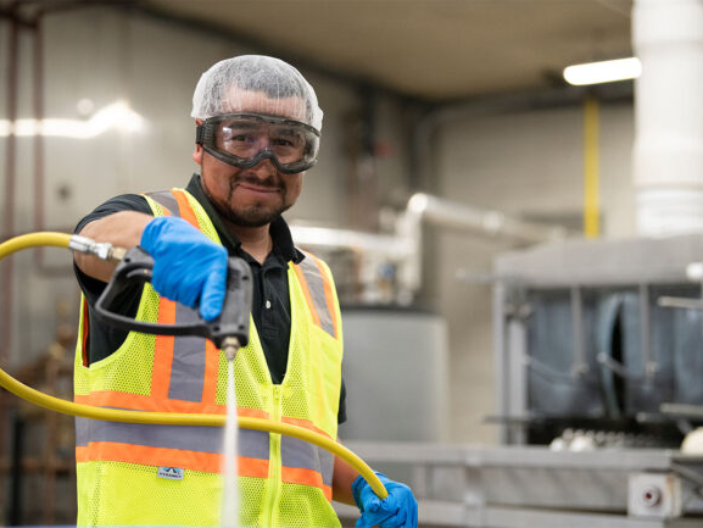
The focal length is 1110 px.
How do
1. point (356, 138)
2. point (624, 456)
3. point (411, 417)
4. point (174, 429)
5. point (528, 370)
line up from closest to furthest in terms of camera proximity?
point (174, 429)
point (624, 456)
point (528, 370)
point (411, 417)
point (356, 138)

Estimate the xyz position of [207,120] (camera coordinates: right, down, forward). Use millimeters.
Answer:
(-271, -271, 2098)

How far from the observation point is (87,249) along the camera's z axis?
1.68 metres

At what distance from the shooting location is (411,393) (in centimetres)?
731

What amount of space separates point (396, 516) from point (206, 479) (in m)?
0.38

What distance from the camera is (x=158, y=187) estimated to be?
903 centimetres

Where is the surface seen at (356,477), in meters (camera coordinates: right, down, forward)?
(0.01, 0.45, 2.33)

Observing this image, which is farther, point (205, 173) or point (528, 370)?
point (528, 370)

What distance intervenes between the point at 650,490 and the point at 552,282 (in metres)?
1.45

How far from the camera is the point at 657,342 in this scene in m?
4.44

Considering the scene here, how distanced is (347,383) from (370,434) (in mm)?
360

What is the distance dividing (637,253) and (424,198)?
5704 millimetres

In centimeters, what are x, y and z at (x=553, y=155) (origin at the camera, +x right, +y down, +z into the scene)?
(206, -111, 1139)

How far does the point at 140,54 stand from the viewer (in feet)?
29.3

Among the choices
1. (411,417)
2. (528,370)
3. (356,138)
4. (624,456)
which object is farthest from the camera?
(356,138)

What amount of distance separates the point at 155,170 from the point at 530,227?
4.00 m

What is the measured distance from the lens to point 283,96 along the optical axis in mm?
2108

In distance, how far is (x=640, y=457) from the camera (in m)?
3.44

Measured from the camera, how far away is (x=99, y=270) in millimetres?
1830

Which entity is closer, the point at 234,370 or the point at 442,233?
the point at 234,370

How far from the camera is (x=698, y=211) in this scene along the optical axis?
4.55 metres

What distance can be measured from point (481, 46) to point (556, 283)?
5871 mm

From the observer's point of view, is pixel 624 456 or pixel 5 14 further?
pixel 5 14
